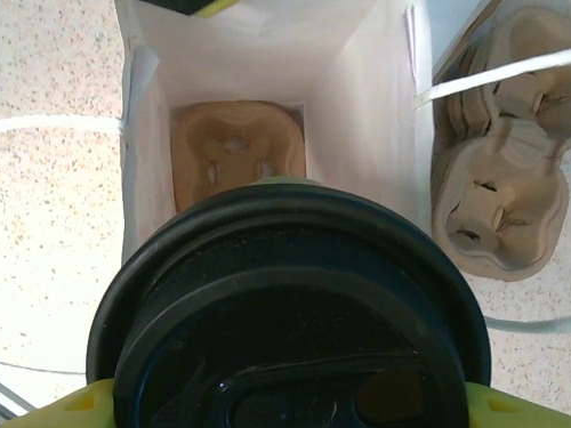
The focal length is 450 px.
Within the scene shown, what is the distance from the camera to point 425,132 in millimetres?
173

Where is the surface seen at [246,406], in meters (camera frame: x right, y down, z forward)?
(-0.007, 0.035, 0.079)

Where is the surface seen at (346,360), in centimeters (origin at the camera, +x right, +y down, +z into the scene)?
(1.1, 2.5, 7.6)

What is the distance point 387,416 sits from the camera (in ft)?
0.260

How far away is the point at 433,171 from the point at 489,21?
163 millimetres

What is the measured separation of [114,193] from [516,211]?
0.352 m

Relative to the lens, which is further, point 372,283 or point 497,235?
point 497,235

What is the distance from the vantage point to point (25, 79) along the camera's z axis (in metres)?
0.402

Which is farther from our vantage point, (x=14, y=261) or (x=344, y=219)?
(x=14, y=261)

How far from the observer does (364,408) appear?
0.259ft

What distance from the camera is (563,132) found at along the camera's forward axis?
0.364 m

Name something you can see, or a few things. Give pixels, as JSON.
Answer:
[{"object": "brown moulded-pulp cup carrier", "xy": [234, 152]}]

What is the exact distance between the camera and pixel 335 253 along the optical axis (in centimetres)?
7.8

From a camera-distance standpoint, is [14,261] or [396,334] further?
[14,261]

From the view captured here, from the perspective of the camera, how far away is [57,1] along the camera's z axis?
410mm

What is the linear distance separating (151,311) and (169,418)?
2.0 cm

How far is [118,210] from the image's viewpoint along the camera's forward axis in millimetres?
403
